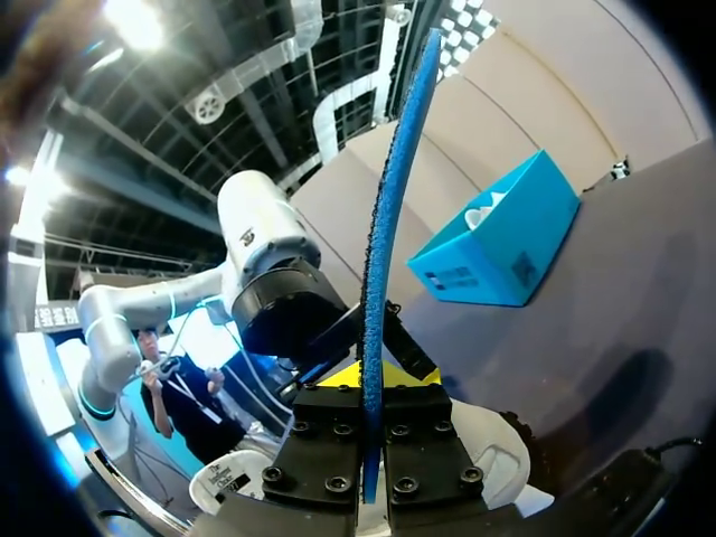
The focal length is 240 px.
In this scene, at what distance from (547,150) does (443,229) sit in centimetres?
201.3

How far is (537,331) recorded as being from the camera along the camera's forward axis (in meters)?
0.236

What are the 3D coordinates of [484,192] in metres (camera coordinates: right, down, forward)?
(0.313, -0.232, 0.583)

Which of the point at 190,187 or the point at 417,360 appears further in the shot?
the point at 190,187

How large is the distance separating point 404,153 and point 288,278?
11.4 centimetres

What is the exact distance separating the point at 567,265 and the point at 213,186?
18.393 ft

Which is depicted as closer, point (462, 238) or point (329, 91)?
point (462, 238)

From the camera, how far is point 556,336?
7.89 inches

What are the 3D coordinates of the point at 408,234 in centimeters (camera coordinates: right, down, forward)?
(27.2, -31.9, 179.7)

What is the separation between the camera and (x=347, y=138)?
5.162m

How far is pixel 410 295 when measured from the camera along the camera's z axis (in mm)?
1863

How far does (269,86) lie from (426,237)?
387.7 cm

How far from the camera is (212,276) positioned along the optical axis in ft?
1.814

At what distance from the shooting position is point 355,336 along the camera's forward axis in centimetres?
19.1

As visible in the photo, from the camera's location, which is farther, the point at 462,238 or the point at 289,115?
the point at 289,115

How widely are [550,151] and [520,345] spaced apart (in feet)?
7.754

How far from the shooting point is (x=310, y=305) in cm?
15.7

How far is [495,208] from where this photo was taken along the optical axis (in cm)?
30.0

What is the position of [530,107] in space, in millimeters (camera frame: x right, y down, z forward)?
(1448, -1546, 1387)

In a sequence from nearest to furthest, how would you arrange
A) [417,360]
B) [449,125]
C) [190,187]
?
1. [417,360]
2. [449,125]
3. [190,187]

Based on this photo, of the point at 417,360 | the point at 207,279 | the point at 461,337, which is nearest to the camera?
the point at 417,360

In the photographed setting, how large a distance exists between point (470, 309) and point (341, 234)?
1.547m

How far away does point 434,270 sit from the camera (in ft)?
1.668
